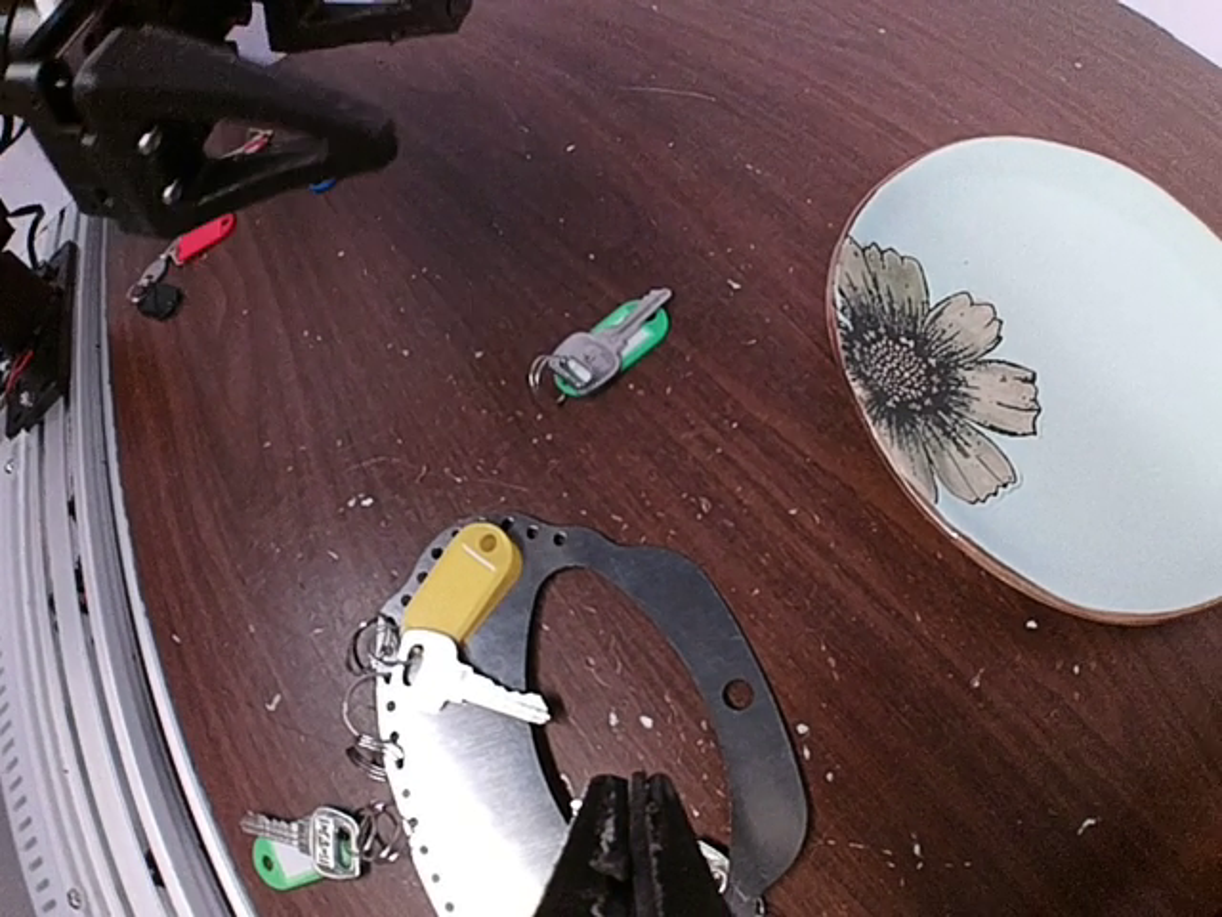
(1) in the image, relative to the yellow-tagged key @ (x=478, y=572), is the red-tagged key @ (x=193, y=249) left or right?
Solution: Left
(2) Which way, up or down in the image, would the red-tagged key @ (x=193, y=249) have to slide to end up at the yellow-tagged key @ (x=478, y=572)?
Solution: Down
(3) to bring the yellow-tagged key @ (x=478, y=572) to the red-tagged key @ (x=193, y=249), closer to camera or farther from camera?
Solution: Farther
